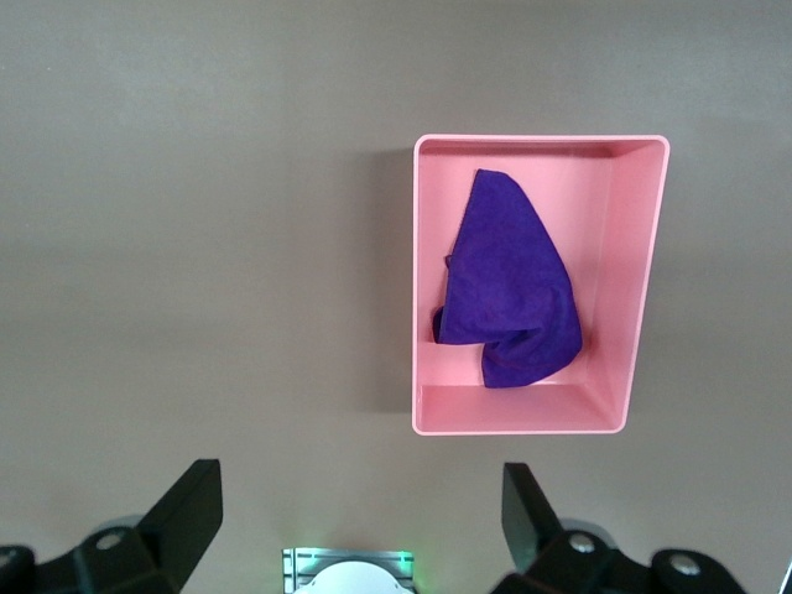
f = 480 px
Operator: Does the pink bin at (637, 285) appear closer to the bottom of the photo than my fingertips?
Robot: no
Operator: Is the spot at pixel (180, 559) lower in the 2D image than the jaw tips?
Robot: yes
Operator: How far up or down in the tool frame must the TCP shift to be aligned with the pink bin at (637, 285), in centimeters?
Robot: up by 4 cm
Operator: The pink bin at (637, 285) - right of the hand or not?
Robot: yes
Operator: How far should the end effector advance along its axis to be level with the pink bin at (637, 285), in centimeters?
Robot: around 34 cm
